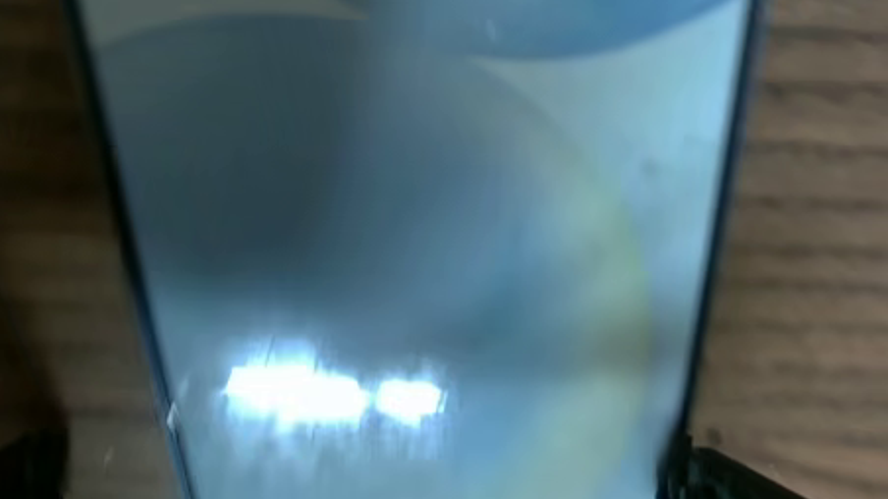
- fingertip offset to the phone at <419, 79>: 0.7 cm right, then 5.6 cm up, then 0.8 cm forward
